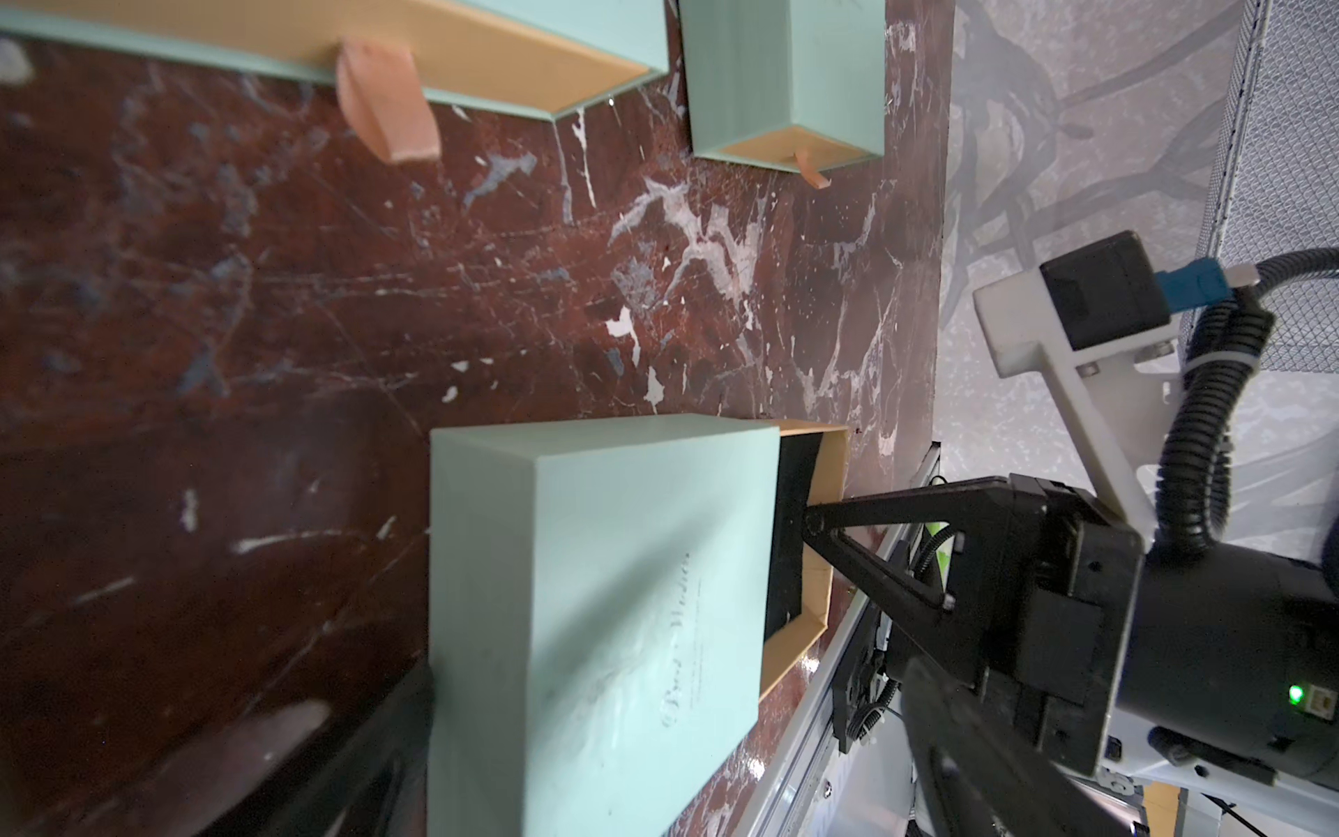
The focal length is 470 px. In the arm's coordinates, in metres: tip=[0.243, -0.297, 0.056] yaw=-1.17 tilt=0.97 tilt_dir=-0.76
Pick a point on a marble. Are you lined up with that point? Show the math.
Marble: at (267, 303)
Going straight down, the gripper lands at: (639, 668)
Error right in the image ≈ -0.047 m
Error up in the image ≈ 0.070 m
Image right, in the arm's axes = (cos(yaw), sin(yaw)) = (cos(-1.17), sin(-1.17)) = (0.390, -0.921)
Image up, in the arm's axes = (-sin(yaw), cos(yaw)) = (0.921, 0.390)
Move = error right × image right + error up × image up = -0.047 × (0.390, -0.921) + 0.070 × (0.921, 0.390) = (0.046, 0.071) m
Target = tip + move = (0.243, -0.297) + (0.046, 0.071) = (0.289, -0.226) m
Distance to move = √(0.046² + 0.071²) = 0.085 m
Lined up (within 0.02 m)? 0.085 ≥ 0.02, so no
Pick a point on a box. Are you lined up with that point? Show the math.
Box: at (783, 62)
Going straight down, the gripper lands at: (639, 668)
Error right in the image ≈ 0.062 m
Error up in the image ≈ 0.137 m
Image right, in the arm's axes = (cos(yaw), sin(yaw)) = (cos(-1.17), sin(-1.17)) = (0.390, -0.921)
Image up, in the arm's axes = (-sin(yaw), cos(yaw)) = (0.921, 0.390)
Move = error right × image right + error up × image up = 0.062 × (0.390, -0.921) + 0.137 × (0.921, 0.390) = (0.150, -0.004) m
Target = tip + move = (0.243, -0.297) + (0.150, -0.004) = (0.393, -0.301) m
Distance to move = √(0.150² + (-0.004)²) = 0.150 m
Lined up (within 0.02 m)? 0.150 ≥ 0.02, so no
